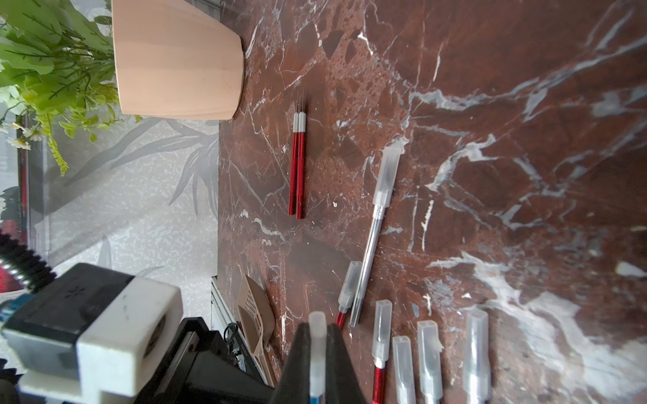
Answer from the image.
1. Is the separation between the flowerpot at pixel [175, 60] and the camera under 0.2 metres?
no
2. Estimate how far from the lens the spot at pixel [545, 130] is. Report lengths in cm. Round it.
10 centimetres
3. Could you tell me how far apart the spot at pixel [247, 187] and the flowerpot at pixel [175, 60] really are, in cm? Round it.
21 centimetres
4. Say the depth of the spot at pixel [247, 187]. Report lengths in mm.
427 millimetres
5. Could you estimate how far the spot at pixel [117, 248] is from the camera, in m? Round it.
0.57 metres
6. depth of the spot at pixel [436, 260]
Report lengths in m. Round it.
0.14 metres
